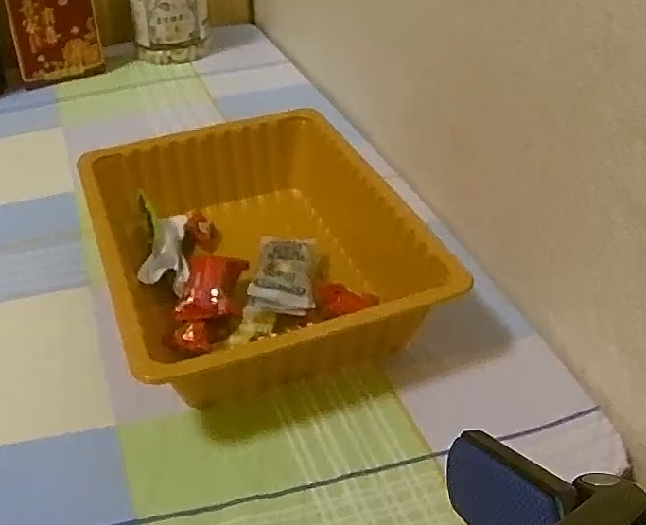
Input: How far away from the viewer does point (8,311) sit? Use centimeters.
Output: 50.2 cm
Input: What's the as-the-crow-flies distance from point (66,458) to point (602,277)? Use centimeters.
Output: 34.7 cm
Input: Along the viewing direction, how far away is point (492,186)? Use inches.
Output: 20.4 in
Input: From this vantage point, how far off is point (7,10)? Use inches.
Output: 29.1 in
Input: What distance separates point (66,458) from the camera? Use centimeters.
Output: 39.9 cm
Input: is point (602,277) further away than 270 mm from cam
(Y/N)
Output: Y
